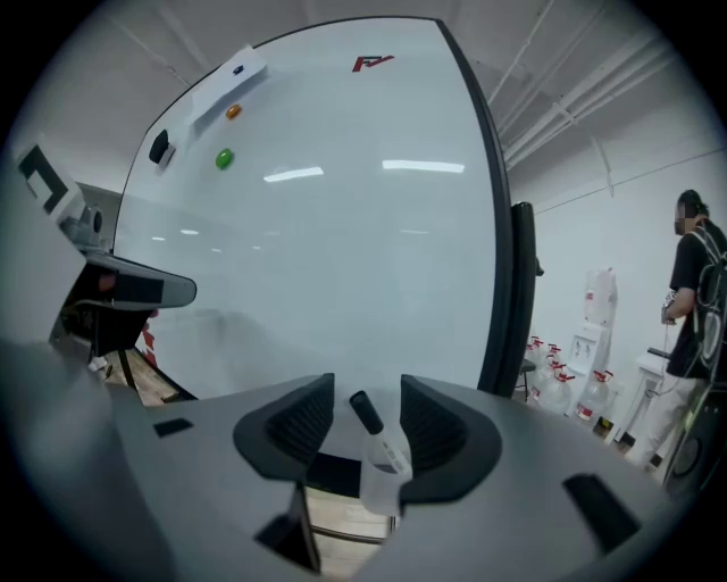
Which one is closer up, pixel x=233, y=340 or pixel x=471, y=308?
pixel x=471, y=308
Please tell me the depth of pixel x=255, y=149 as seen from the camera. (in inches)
6.4 inches
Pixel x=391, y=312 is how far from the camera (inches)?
6.0 inches
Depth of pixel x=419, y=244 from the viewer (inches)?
5.8 inches
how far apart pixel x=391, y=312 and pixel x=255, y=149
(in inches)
10.3 inches
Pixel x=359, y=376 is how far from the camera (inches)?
6.3 inches
